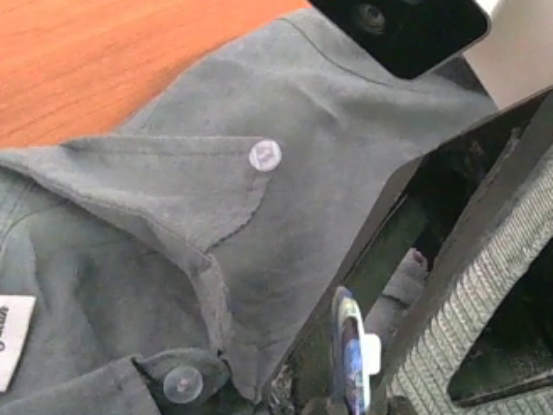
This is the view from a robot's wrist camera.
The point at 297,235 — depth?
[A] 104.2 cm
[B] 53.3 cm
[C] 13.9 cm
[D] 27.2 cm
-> D
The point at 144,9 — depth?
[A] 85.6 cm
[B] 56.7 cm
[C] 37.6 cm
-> C
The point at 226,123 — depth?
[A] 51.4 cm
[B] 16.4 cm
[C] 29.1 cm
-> C
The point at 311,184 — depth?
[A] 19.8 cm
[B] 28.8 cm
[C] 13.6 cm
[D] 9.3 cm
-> B
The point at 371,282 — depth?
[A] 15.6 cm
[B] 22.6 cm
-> A
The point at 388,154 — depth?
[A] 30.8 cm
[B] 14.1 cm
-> A
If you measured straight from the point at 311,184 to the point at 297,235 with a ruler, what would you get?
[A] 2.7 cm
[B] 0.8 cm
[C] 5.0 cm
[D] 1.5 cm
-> A
